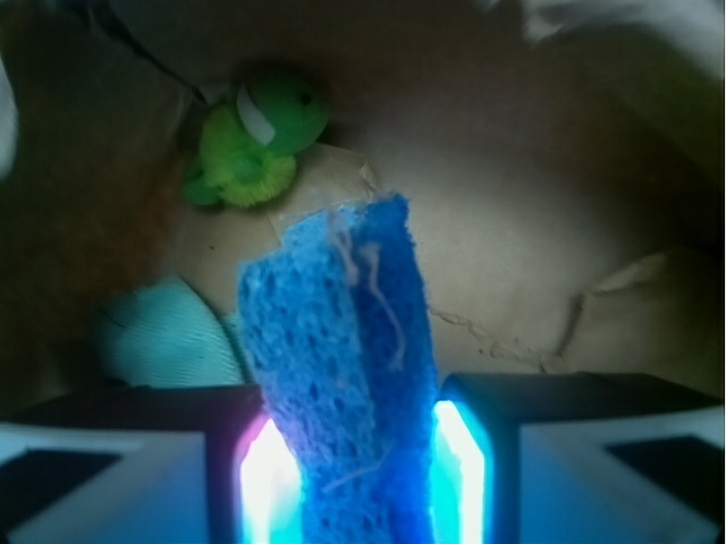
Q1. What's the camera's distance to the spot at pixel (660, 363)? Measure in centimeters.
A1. 15.1

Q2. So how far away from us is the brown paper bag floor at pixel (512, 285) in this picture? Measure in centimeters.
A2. 16.7

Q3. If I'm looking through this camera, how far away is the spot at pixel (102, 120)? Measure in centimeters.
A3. 14.3

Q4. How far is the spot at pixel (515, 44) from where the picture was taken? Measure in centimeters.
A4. 12.1

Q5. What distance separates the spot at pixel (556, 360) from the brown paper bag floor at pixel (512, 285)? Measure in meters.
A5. 0.038

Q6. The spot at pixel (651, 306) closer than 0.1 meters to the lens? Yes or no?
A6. no

